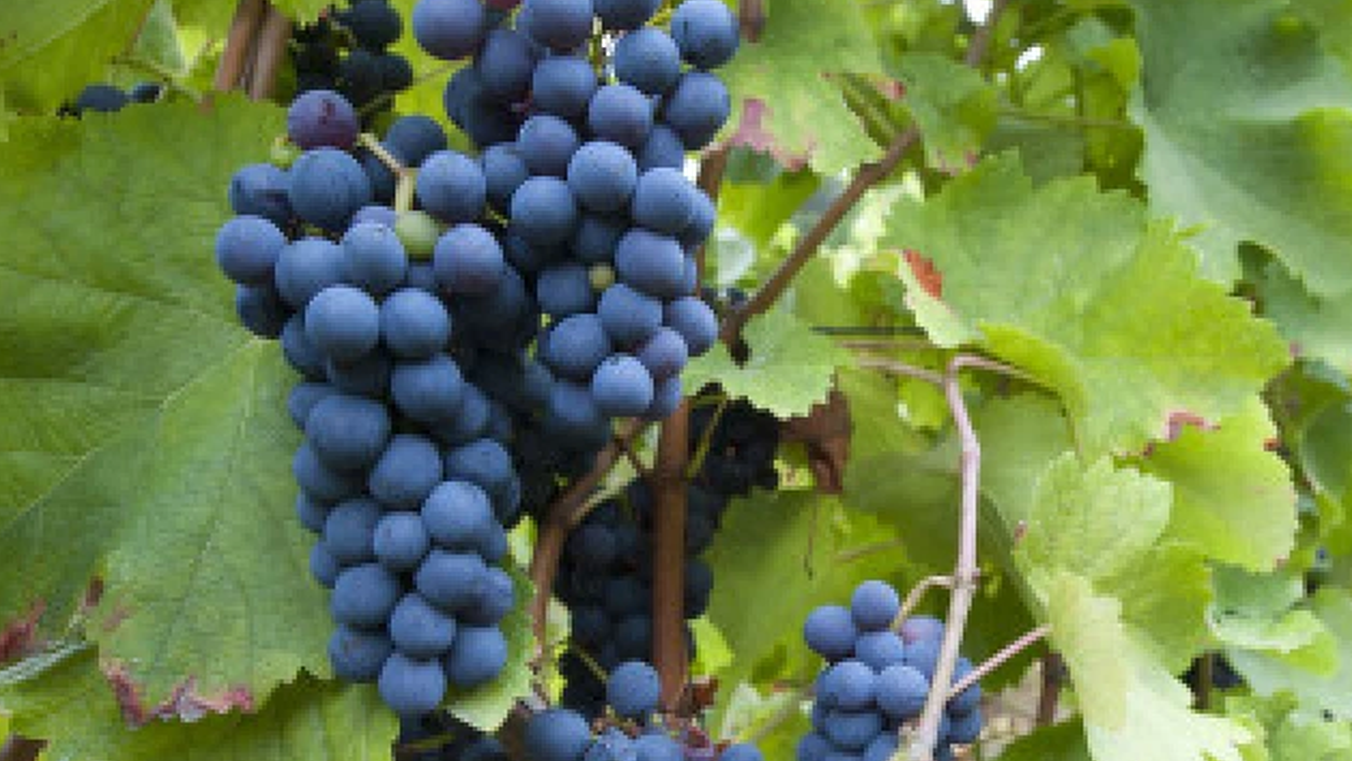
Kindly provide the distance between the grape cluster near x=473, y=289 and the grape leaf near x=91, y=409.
about 10.7 cm
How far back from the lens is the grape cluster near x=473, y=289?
about 34.6 cm
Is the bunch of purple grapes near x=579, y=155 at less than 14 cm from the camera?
no
